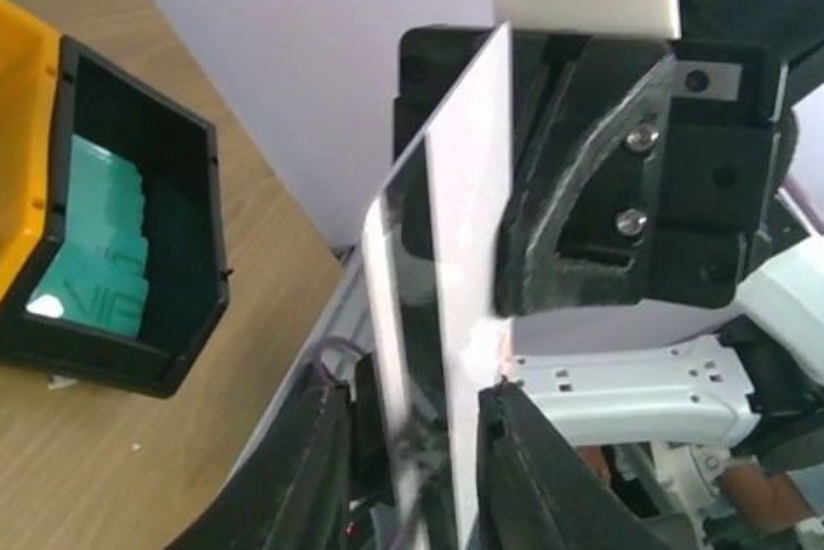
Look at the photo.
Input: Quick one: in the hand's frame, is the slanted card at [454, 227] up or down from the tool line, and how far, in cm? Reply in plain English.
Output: The up/down offset of the slanted card at [454, 227] from the tool axis, in the gripper's frame, is 2.8 centimetres up.
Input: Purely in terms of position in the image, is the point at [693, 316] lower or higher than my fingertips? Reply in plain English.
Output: The point at [693, 316] is higher in the image.
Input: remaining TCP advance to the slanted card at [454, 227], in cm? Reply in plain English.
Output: In the gripper's forward direction, the gap from the tips to the slanted card at [454, 227] measures 0.7 centimetres.
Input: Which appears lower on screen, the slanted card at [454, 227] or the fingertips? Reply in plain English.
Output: The fingertips are lower in the image.
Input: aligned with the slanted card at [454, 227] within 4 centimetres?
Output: yes
